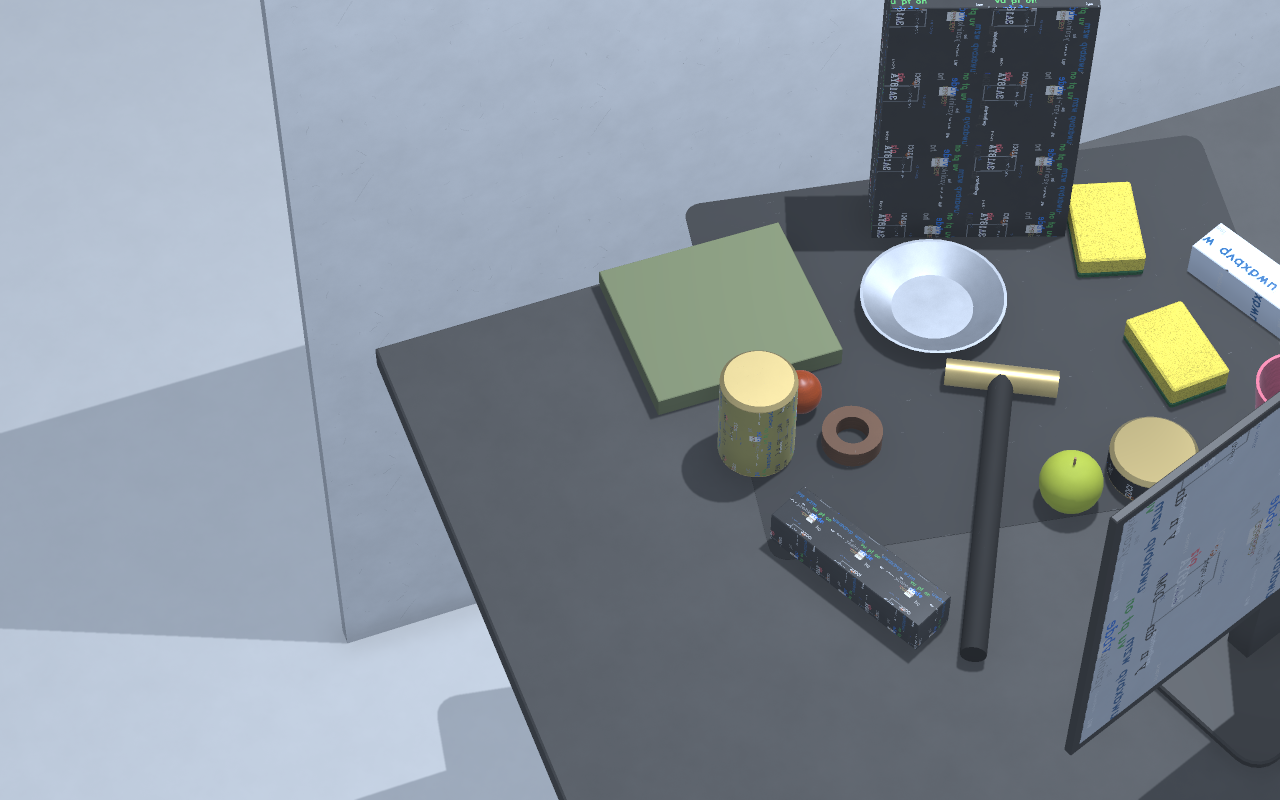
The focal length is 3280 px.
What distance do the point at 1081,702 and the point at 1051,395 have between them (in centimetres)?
50.9

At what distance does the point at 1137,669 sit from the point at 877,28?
1.03 meters

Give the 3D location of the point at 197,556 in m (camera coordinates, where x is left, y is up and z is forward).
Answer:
(0.567, -0.200, 4.202)

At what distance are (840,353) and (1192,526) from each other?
2.054 ft

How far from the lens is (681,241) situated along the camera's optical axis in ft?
12.28

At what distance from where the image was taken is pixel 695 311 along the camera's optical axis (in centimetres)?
323.4

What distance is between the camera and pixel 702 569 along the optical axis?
3.08 meters

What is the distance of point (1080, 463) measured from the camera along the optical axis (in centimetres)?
308.1

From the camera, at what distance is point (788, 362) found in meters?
3.09

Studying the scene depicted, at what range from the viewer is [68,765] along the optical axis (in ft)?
13.17

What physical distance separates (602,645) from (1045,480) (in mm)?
447

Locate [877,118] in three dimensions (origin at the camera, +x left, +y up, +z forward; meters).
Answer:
(-0.234, 0.277, 3.228)

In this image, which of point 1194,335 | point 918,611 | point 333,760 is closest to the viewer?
point 918,611

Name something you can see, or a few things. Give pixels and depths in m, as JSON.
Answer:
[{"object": "box", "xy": [979, 116], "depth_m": 3.178}]

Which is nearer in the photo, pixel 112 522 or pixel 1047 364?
pixel 1047 364

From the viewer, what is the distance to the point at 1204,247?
3.26 meters

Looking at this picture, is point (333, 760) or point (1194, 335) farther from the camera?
point (333, 760)

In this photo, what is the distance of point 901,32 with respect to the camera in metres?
3.08
